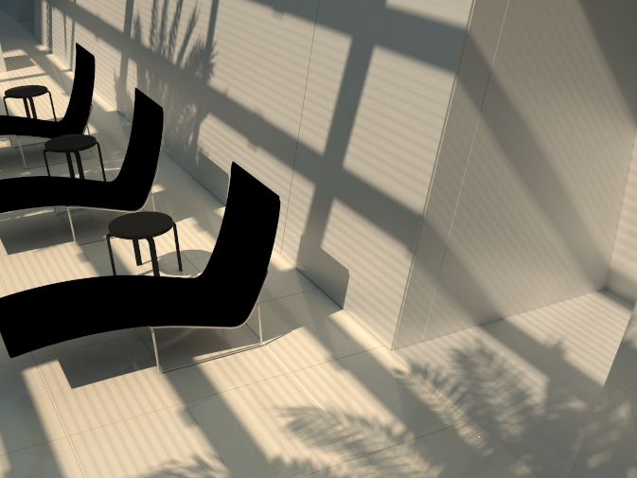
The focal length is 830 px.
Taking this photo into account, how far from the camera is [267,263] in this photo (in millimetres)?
6166

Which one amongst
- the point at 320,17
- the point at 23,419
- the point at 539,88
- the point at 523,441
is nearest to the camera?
the point at 523,441

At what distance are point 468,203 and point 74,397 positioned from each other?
3.13 metres

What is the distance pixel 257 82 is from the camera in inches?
330

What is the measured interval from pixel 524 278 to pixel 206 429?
2.85 metres

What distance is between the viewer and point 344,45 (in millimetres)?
6951

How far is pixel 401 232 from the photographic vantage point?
6.18 m

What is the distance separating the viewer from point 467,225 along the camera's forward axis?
6.18 metres

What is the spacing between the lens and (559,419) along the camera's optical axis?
5.39m

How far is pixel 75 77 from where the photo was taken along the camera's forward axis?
11.2 m

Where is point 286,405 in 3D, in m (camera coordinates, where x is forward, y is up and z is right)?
(5.64, -1.14, -0.22)

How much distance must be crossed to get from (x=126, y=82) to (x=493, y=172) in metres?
7.45

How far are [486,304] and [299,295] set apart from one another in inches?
63.3

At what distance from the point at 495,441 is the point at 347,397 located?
1.09 metres

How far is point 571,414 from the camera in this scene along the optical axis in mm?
5446

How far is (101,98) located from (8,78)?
2.39 metres

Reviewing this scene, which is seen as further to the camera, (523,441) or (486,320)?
(486,320)

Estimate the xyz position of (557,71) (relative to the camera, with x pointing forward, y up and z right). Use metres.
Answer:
(6.05, 1.11, 1.64)

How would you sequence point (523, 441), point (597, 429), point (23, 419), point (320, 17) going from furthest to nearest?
point (320, 17) > point (23, 419) > point (523, 441) > point (597, 429)

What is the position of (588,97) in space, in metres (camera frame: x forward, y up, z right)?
(6.27, 0.98, 1.93)

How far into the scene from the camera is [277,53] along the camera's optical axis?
26.2ft

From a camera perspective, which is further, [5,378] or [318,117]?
[318,117]

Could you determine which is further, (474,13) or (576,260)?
(576,260)
